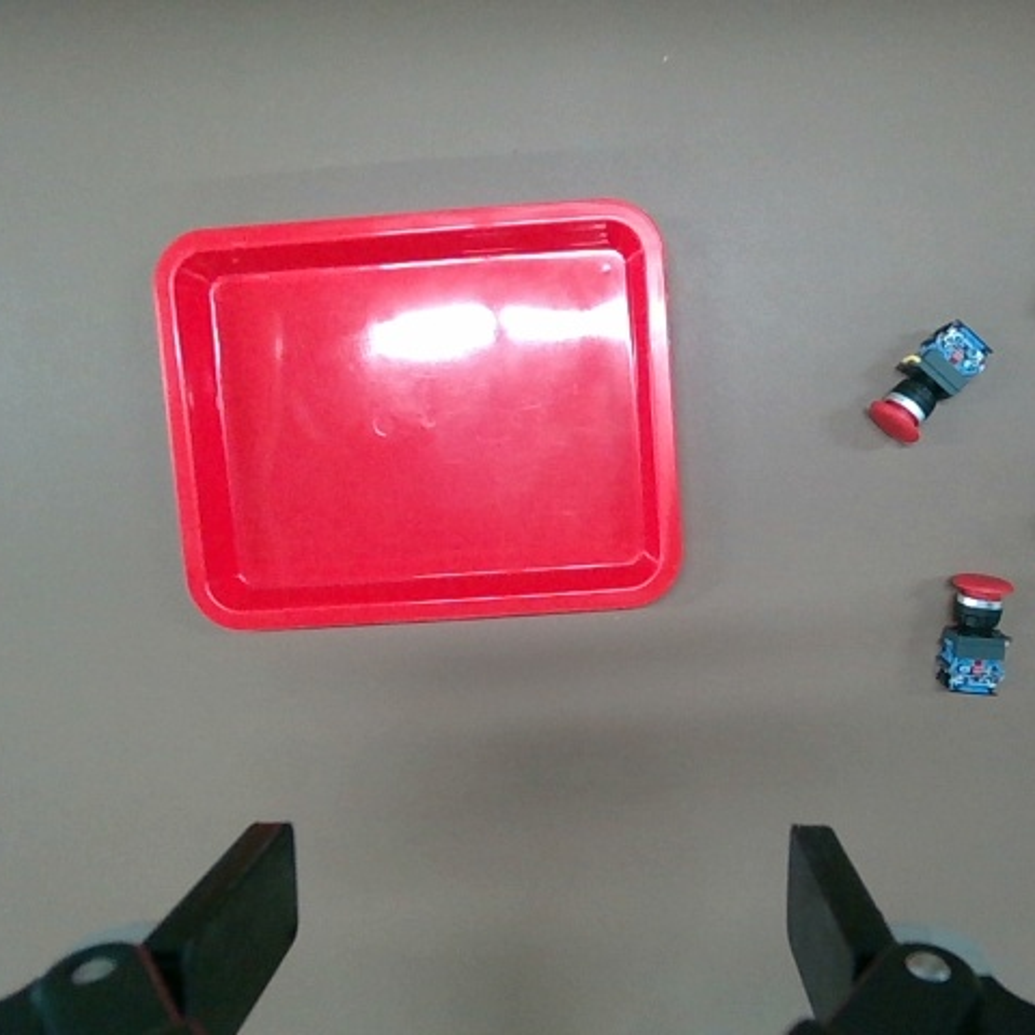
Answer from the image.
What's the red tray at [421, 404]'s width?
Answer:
About 33.0 cm, judging by the image.
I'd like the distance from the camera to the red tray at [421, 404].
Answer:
It's roughly 56.9 cm from the lens.
